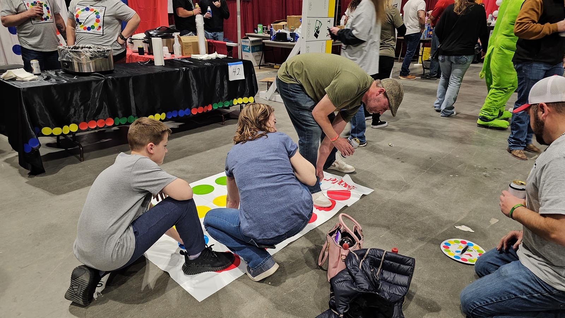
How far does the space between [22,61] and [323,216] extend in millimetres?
6720

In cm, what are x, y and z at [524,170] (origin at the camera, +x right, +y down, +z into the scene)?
(216, 10, 329)

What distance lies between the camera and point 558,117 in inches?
57.4

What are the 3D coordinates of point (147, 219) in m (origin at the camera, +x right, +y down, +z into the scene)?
(-0.64, 0.28, 1.75)

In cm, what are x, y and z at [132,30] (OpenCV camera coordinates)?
(-162, -139, 400)

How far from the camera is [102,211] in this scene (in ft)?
5.28

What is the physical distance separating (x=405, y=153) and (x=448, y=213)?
1180 mm

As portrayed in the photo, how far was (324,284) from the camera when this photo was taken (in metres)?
1.92

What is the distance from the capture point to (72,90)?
3.12 m

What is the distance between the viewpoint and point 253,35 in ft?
26.9

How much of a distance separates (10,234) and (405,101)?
17.1 ft

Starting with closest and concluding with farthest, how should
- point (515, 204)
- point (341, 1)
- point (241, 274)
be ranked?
point (515, 204)
point (241, 274)
point (341, 1)

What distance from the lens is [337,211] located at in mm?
2598

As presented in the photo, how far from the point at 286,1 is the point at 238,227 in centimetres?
844

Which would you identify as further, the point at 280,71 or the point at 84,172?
the point at 84,172

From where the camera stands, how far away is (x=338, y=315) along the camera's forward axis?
1610mm

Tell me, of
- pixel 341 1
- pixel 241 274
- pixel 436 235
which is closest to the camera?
pixel 241 274

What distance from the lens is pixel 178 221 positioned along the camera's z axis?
1.82 m

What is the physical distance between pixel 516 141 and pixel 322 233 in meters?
2.49

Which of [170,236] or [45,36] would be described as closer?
[170,236]

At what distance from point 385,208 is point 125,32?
3.25m

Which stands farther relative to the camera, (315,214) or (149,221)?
(315,214)

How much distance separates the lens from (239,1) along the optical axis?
6551 millimetres
